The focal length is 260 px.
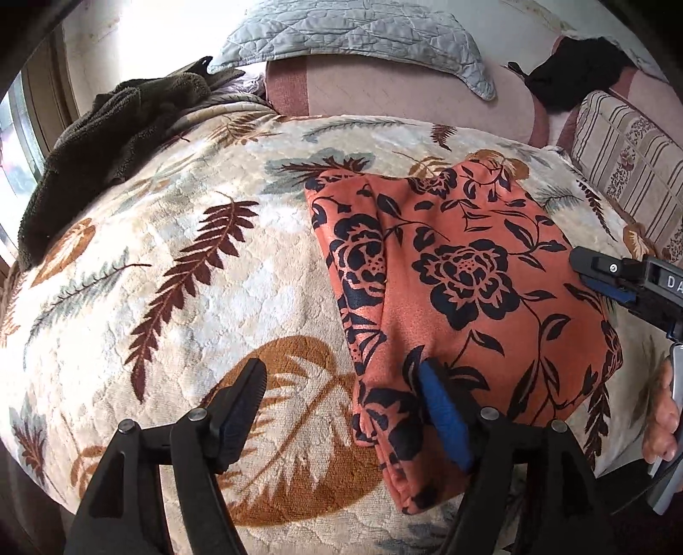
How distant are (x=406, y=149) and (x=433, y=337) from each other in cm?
34.9

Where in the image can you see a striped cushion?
(628, 149)

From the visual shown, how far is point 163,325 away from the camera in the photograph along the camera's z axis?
170 millimetres

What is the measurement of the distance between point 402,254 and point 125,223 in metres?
0.315

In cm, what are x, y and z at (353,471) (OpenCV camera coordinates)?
(0.7, 10.2, 12.5)

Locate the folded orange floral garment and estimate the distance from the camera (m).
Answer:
(461,290), 0.140 m

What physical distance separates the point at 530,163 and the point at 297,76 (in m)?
0.547

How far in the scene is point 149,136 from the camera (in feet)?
1.100

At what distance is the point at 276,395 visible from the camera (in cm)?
14.9

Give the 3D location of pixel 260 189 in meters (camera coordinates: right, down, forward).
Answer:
(-0.094, -0.122, 0.279)

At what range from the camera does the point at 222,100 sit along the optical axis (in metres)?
0.431

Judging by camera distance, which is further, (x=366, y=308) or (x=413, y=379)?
(x=366, y=308)

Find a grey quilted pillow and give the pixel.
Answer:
[358,38]

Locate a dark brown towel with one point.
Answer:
(106, 141)

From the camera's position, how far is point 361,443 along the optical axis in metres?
0.132

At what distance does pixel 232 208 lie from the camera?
255 millimetres

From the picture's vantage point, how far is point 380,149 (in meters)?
0.355

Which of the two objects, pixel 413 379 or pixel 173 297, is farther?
pixel 173 297

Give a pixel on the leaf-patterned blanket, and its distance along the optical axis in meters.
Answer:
(179,273), 0.199 meters

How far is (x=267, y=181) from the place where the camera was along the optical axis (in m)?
0.290

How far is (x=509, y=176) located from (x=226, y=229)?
0.310 m

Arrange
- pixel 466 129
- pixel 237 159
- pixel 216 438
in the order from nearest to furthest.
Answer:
pixel 216 438
pixel 237 159
pixel 466 129
